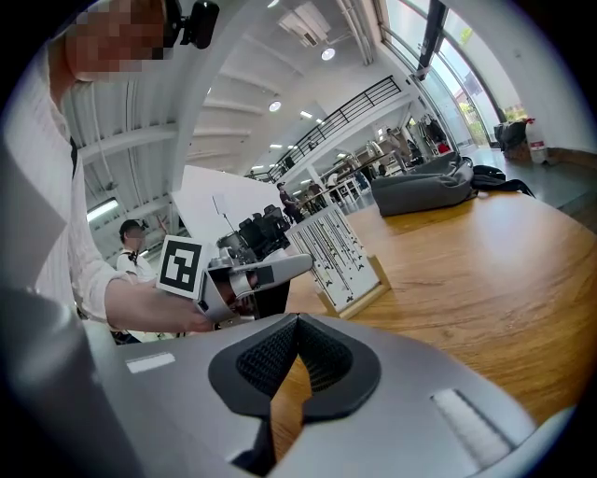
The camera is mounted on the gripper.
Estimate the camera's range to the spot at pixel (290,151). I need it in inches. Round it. 217 inches
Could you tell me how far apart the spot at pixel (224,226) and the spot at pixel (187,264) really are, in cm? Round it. 333 centimeters
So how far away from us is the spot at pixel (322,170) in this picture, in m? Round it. 5.42 meters
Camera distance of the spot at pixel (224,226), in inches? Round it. 119 inches
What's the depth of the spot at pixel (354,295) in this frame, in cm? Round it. 19 centimeters
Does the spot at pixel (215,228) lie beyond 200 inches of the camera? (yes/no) no
